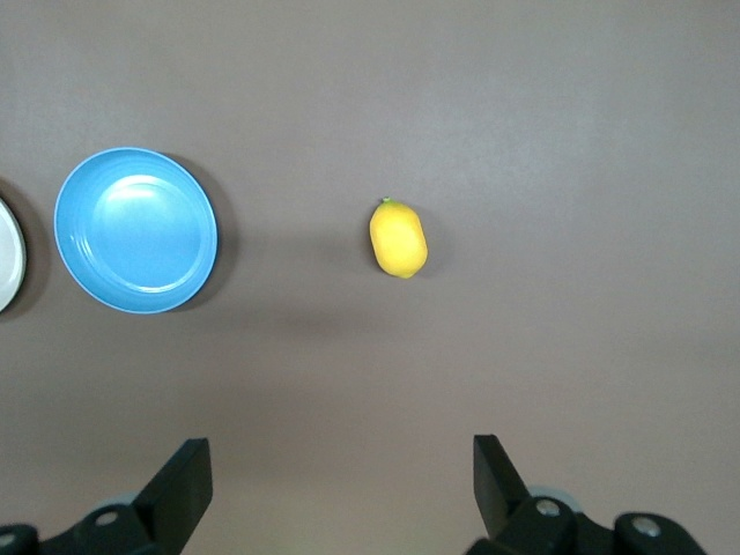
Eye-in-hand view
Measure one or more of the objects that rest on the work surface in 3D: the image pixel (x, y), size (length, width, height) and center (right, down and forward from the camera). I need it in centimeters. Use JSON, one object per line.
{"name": "blue plate", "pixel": [133, 228], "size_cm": [19.0, 18.7, 2.6], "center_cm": [-27.8, -5.5, 53.9]}

